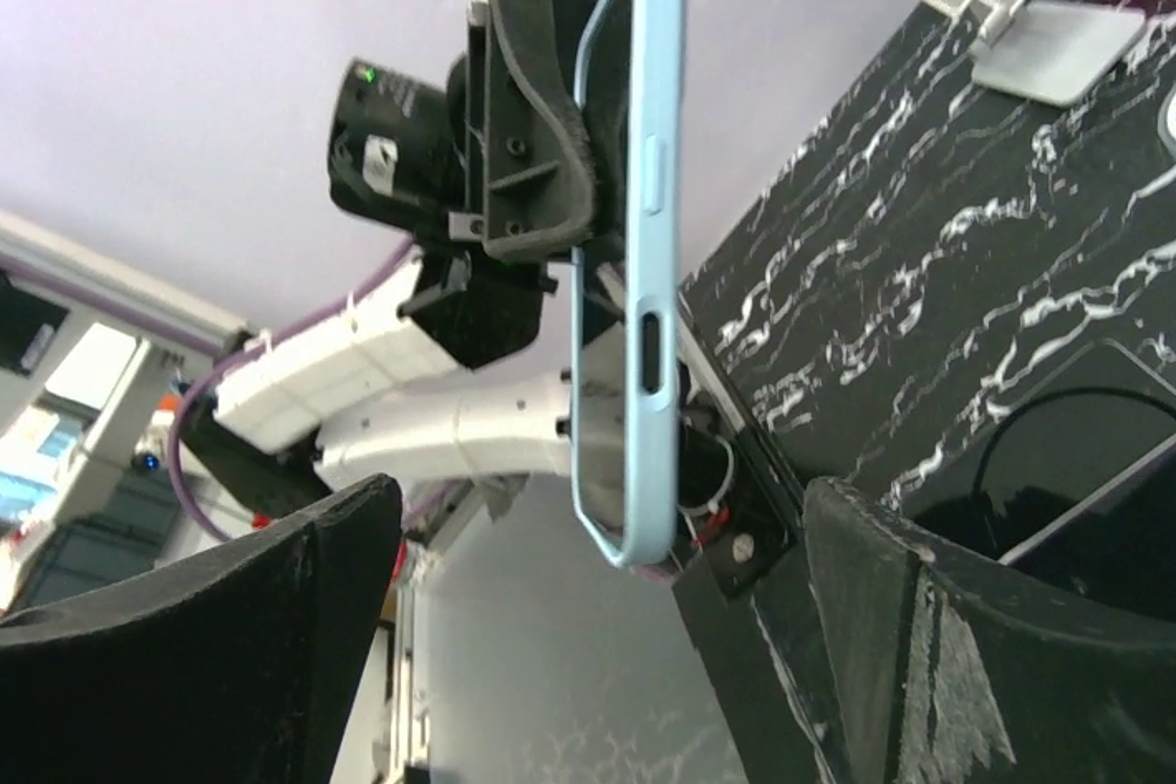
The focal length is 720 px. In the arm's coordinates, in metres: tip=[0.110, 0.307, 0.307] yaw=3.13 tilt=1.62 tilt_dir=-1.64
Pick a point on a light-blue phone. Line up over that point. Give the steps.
Light-blue phone: at (638, 542)
Spot straight below the gripper: (1168, 769)
Gap right in the picture ≈ -0.013 m
Gap up in the picture ≈ 0.003 m
Picture right, in the arm's axes = (cos(yaw), sin(yaw)) = (cos(3.13), sin(3.13)) = (-1.000, 0.012)
Picture up, in the arm's axes = (-sin(yaw), cos(yaw)) = (-0.012, -1.000)
Move = gap right × picture right + gap up × picture up = -0.013 × (-1.000, 0.012) + 0.003 × (-0.012, -1.000) = (0.013, -0.003) m
Target = tip + move = (0.110, 0.307) + (0.013, -0.003) = (0.123, 0.304) m
Distance to move = √(0.013² + (-0.003)²) = 0.013 m
Lined up already (within 0.02 m)? 0.013 < 0.02, so yes
